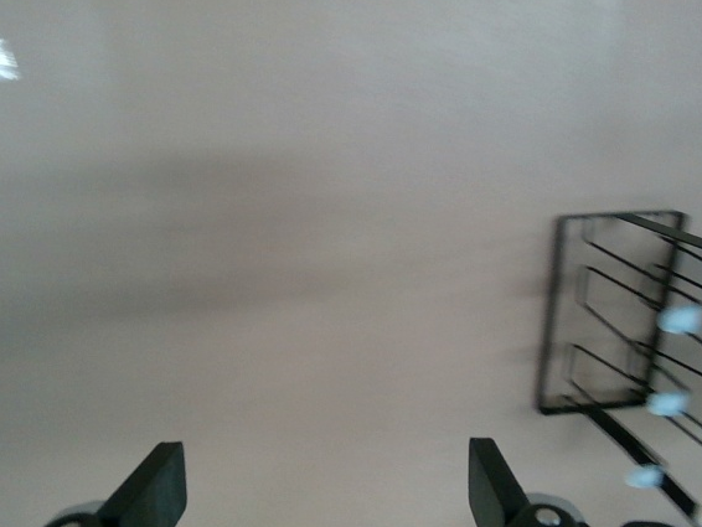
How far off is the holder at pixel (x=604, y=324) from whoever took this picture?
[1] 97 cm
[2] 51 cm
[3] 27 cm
[2] 51 cm
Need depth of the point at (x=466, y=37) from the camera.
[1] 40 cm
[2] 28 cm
[1] 40 cm
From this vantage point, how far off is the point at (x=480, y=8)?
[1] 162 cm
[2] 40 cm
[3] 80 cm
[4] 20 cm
[2] 40 cm
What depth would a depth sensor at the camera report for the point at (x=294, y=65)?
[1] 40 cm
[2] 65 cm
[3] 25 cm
[1] 40 cm
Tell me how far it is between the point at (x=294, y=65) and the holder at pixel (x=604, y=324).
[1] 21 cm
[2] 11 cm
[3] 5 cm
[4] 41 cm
[4] 41 cm
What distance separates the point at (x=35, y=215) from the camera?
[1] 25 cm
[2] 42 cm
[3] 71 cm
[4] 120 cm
[2] 42 cm
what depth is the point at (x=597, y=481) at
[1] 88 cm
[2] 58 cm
[2] 58 cm
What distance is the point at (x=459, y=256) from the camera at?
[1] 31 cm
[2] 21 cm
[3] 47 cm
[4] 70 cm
[3] 47 cm
